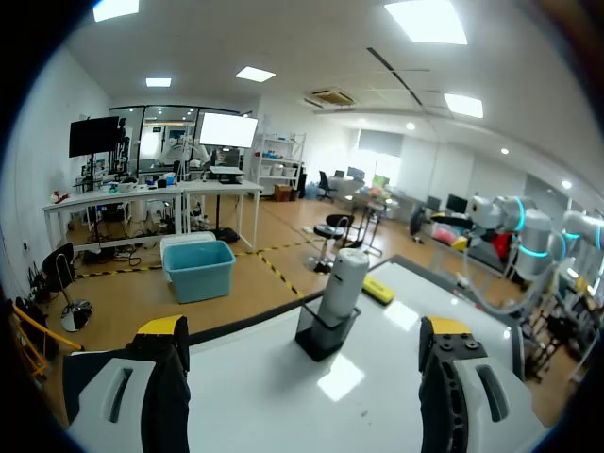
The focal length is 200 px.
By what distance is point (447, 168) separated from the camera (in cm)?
352.5

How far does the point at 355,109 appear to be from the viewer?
12.966ft

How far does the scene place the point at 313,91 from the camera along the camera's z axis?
3314mm

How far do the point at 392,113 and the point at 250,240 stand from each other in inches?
146.60

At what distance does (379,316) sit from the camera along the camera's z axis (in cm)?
43.5

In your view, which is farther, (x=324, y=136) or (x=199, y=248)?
(x=324, y=136)

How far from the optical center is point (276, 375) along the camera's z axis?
10.23 inches

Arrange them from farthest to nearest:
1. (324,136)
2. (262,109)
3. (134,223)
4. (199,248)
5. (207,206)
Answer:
(324,136), (262,109), (207,206), (134,223), (199,248)

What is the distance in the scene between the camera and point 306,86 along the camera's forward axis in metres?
3.11

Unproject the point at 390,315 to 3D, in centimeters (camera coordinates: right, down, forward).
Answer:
(21.0, 20.7, 44.2)

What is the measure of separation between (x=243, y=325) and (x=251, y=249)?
6.451 ft

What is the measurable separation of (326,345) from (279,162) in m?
4.90

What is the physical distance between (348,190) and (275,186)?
196.2cm

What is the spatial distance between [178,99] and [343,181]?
5134mm

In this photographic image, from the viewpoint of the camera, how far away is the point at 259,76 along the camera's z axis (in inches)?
108.65

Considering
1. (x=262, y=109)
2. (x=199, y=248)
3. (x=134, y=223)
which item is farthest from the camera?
(x=262, y=109)

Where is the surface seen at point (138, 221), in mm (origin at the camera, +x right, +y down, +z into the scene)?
(-2578, -186, 2255)

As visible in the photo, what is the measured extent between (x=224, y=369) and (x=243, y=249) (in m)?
2.06

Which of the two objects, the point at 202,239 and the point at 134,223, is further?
the point at 134,223

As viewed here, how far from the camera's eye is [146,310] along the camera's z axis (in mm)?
1038

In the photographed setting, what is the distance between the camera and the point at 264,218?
10.790ft

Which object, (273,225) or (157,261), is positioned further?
(273,225)

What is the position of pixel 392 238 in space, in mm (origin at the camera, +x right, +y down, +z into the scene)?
(1655, 94, 3634)
